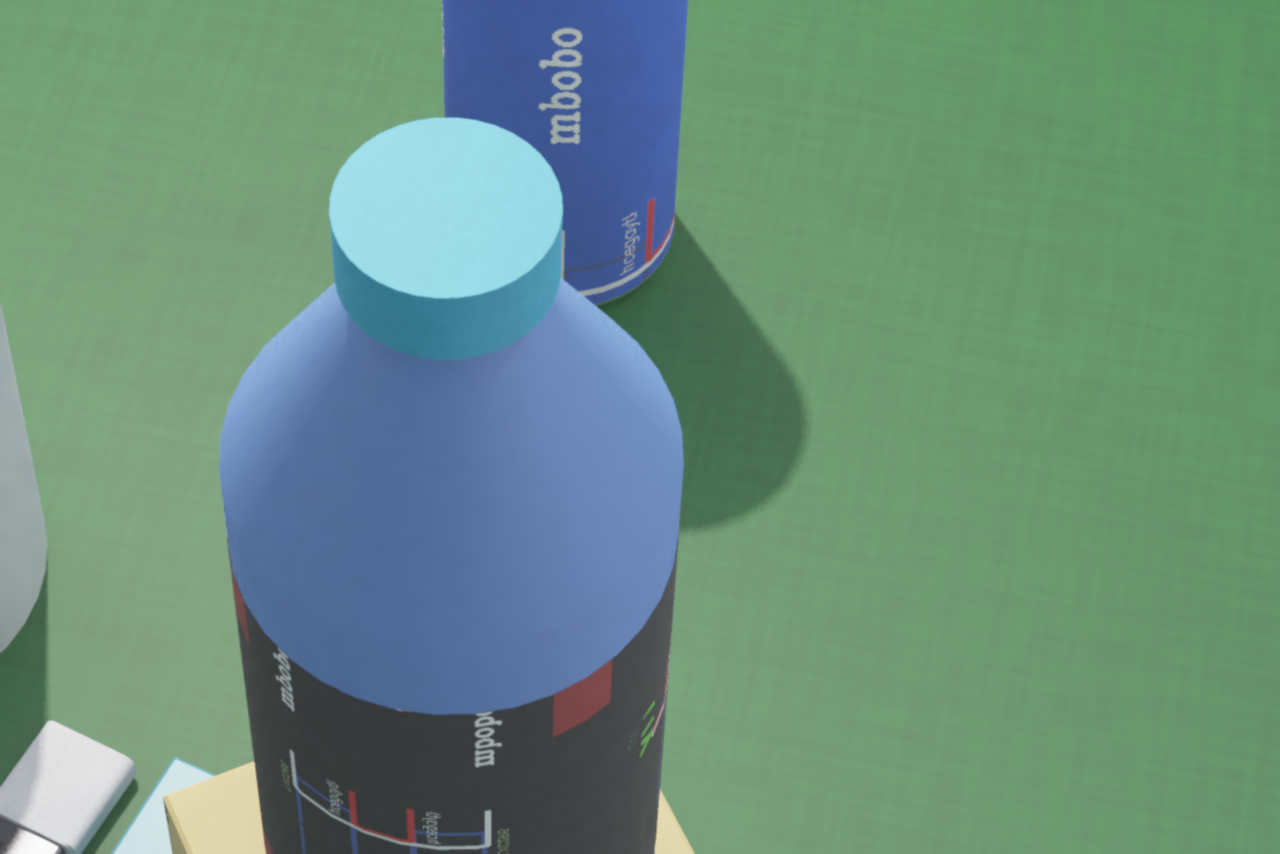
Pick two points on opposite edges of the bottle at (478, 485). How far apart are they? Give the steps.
Physical span ~ 6.4 cm
Opposite edges: (221, 485), (681, 485)
Apparent span = 681 - 221 = 460 px
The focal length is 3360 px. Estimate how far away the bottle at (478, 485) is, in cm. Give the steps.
Depth = focal length * physical span / apparent span = 3360 * 6.4 / 460 = 46.7 cm
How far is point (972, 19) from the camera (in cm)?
83.3
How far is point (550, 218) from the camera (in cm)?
43.1
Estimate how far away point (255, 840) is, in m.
0.580
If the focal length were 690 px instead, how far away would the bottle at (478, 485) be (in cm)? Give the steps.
Depth = focal length * physical span / apparent span = 690 * 6.4 / 460 = 9.6 cm
